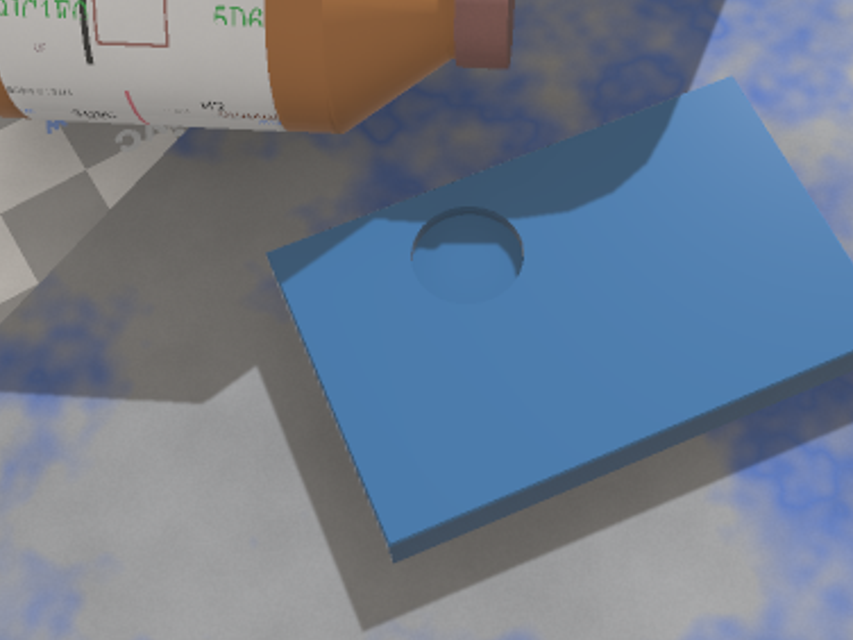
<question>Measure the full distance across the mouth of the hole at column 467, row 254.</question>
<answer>~2.8cm.</answer>
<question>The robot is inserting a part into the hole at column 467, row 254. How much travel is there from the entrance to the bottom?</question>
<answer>~0.4cm.</answer>
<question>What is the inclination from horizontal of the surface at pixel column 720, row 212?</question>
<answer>~0°.</answer>
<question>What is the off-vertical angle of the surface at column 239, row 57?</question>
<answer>~25°.</answer>
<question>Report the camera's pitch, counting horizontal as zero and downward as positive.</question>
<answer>~62°.</answer>
